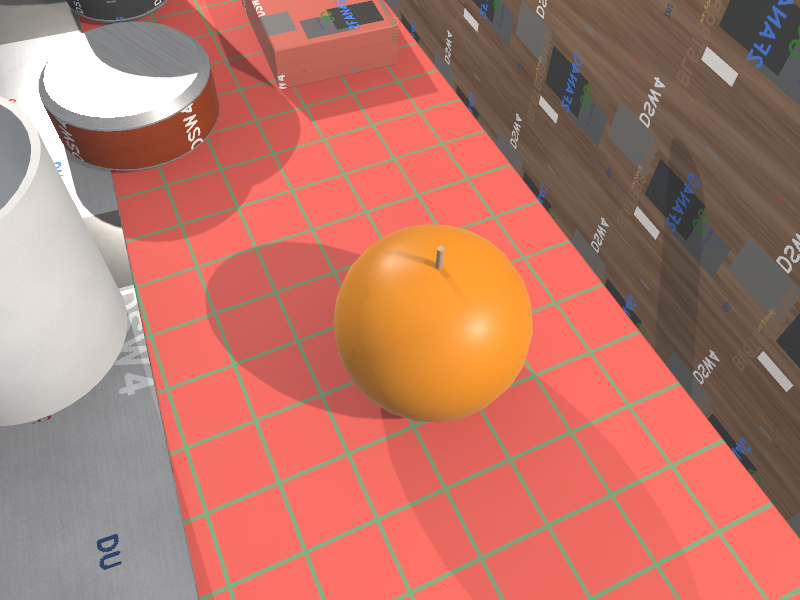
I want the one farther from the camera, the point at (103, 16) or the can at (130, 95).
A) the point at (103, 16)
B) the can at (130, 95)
A
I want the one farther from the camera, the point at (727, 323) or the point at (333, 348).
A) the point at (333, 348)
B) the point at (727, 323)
B
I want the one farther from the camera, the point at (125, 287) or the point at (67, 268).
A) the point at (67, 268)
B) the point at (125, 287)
B
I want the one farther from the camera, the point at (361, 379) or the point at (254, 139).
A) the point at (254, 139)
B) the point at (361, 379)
A
